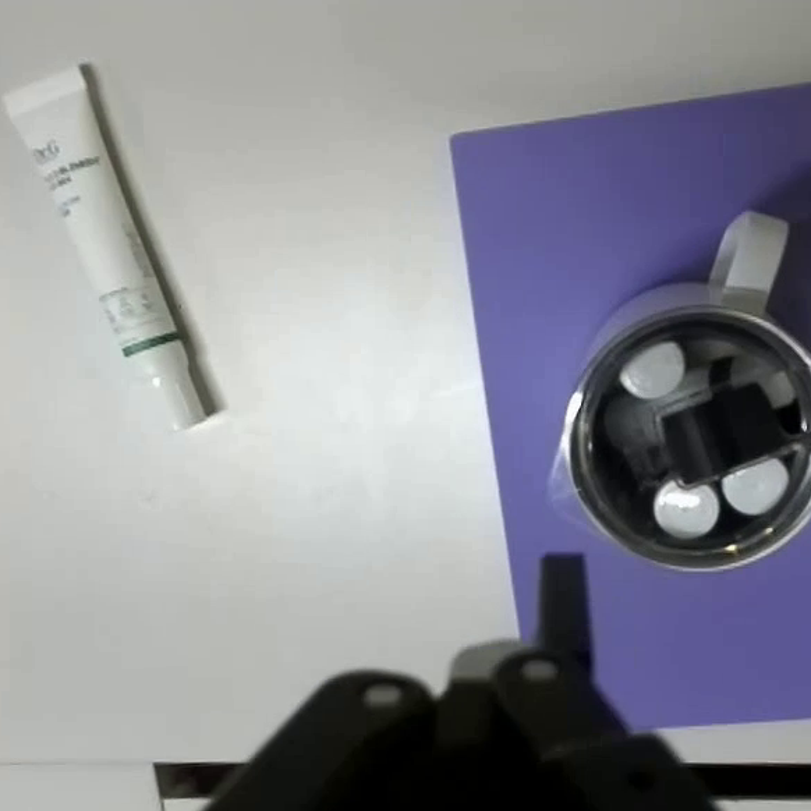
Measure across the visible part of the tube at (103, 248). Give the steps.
True size ~ 12.7 cm
Edges: (41, 81), (159, 396)
Apparent size = sqrt((159 - 41)**2 + (396 - 81)**2) = 336 px
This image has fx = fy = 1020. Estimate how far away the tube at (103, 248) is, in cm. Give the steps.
Depth = focal length * true size / apparent size = 1020 * 12.7 / 336 = 38.6 cm
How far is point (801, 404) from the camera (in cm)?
31.9
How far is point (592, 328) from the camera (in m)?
0.407
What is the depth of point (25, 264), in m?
0.420
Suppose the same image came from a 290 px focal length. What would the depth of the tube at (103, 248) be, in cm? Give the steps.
Depth = focal length * true size / apparent size = 290 * 12.7 / 336 = 11.0 cm
